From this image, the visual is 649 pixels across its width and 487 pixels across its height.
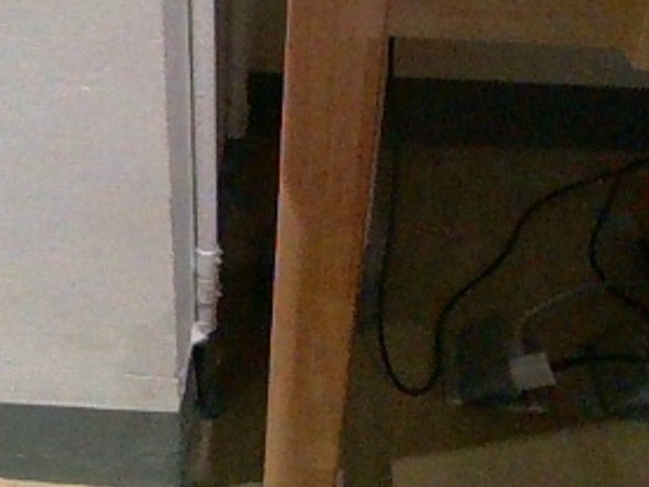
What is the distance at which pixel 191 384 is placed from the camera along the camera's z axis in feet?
3.072

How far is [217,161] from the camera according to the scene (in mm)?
812

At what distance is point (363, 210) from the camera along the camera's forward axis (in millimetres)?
409

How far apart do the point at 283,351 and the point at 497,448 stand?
24.99 inches

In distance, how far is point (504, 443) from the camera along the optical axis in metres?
1.040

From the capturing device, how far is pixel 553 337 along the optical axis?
1.164 meters

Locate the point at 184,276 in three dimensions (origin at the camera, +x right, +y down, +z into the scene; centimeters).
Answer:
(-12.5, 2.8, 83.6)

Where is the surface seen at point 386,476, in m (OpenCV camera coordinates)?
(0.063, 0.237, 0.995)

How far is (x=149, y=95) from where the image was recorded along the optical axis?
2.310ft

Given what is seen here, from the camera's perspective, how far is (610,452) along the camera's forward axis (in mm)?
1038

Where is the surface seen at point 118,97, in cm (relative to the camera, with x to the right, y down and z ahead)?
(-15.7, -11.1, 70.3)

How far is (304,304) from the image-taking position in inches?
17.03

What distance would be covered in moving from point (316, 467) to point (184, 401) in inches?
17.03

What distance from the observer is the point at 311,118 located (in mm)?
374

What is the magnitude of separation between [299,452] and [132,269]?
1.158ft
